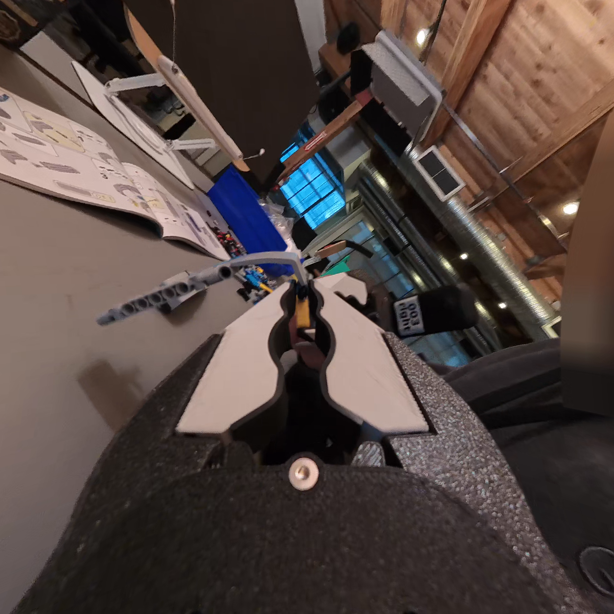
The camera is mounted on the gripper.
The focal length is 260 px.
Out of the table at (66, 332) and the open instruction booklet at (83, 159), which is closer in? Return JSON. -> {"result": "table"}
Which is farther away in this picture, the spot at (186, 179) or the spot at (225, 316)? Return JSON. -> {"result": "spot at (186, 179)"}
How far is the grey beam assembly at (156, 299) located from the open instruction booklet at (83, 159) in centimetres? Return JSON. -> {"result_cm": 23.7}
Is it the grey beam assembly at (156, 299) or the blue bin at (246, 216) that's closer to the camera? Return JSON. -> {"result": "grey beam assembly"}
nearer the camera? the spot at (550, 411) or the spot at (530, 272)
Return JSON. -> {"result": "spot at (550, 411)"}
